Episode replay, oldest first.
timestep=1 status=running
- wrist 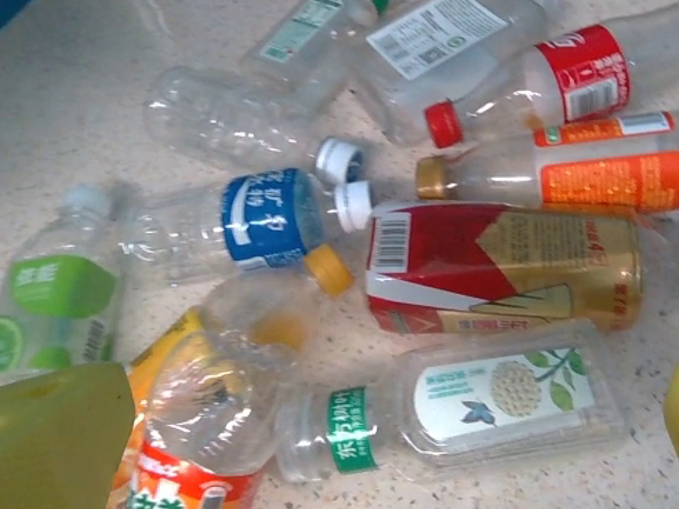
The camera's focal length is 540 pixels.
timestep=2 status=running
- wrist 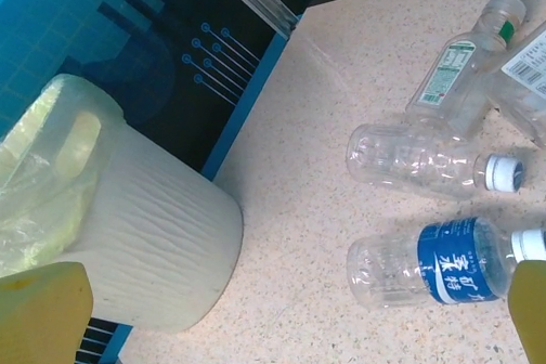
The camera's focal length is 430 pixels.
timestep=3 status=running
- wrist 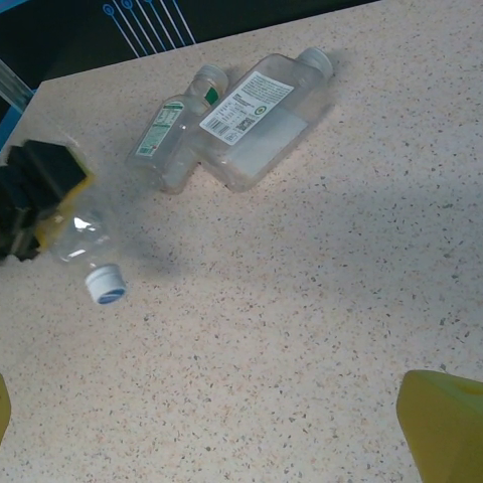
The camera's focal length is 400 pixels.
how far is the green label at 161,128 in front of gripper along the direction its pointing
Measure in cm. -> 37.5
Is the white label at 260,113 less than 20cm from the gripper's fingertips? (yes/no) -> no
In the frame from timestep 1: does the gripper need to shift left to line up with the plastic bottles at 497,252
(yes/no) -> no
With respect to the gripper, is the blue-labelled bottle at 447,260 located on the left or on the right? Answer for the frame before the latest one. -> right
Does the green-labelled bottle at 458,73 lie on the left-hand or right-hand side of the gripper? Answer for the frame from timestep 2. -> right
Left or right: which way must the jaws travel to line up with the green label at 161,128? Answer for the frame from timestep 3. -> left
